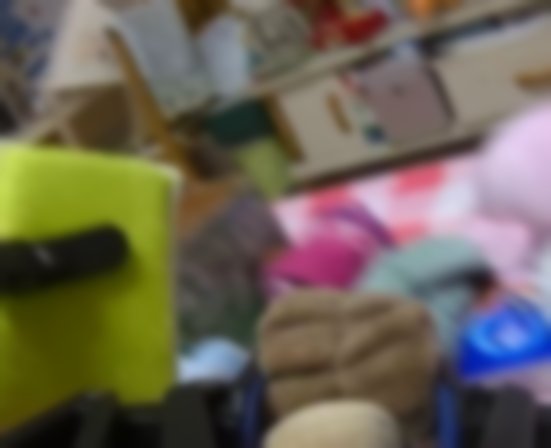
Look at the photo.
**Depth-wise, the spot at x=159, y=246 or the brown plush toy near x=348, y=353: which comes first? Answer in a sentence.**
Comparing the spot at x=159, y=246 and the brown plush toy near x=348, y=353, the smaller distance from the camera belongs to the brown plush toy near x=348, y=353.

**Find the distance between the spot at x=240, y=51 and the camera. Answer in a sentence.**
The camera is separated from the spot at x=240, y=51 by 1770 millimetres.

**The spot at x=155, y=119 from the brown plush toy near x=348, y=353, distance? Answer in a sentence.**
A straight line from the spot at x=155, y=119 to the brown plush toy near x=348, y=353 would be 1651 millimetres long.

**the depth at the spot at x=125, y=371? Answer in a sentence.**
The photo places the spot at x=125, y=371 at a depth of 171 millimetres.

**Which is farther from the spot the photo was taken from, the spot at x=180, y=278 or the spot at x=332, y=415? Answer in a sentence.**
When the spot at x=180, y=278 and the spot at x=332, y=415 are compared by camera distance, the farther is the spot at x=180, y=278.

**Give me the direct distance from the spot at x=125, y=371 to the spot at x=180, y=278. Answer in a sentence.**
Between the spot at x=125, y=371 and the spot at x=180, y=278, the distance is 170 millimetres.

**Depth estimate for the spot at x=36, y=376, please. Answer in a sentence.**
The spot at x=36, y=376 has a depth from the camera of 152 millimetres.

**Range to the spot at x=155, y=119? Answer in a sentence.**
Along the camera's viewing axis, the spot at x=155, y=119 is 1660 millimetres out.

